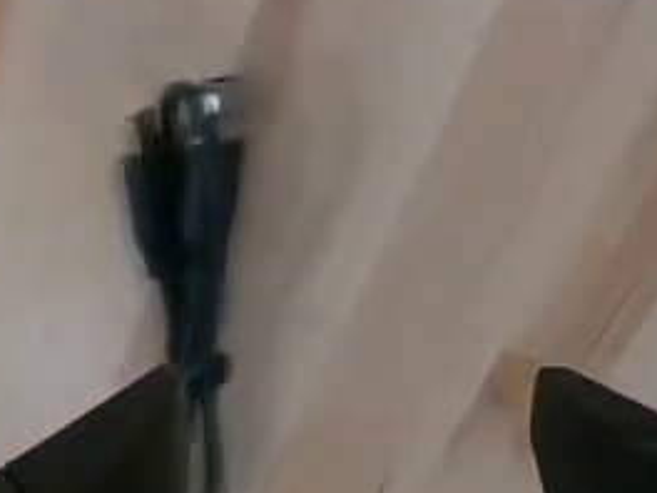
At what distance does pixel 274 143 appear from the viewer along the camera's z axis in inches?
6.88

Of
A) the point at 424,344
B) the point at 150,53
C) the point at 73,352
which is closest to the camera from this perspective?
the point at 150,53

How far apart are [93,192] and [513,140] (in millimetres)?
96

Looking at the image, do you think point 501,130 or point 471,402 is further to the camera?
point 471,402

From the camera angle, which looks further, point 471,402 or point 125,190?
point 471,402

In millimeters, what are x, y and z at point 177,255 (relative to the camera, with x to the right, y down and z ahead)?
(-32, 2, 171)

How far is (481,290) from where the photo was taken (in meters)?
0.206

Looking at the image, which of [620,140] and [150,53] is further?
[620,140]

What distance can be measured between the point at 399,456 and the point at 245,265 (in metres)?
0.077

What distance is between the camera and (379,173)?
0.185 metres

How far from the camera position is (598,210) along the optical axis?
20.5cm

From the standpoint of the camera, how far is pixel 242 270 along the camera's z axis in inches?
7.33

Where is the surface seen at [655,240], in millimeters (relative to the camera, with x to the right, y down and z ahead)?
(85, -2, 214)

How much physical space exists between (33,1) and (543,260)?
0.134 meters

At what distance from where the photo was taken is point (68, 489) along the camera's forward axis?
69 millimetres

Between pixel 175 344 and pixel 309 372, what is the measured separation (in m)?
0.038

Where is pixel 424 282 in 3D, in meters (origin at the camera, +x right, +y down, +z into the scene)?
(0.023, 0.009, 0.201)

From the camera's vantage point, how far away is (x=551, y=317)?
0.216 metres

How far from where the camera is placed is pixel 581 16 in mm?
181

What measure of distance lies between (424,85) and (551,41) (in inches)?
1.19

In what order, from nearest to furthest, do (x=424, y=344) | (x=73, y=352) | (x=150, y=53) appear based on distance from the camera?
(x=150, y=53), (x=73, y=352), (x=424, y=344)

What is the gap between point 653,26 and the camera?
0.610 feet

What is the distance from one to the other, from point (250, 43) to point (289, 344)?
0.244ft
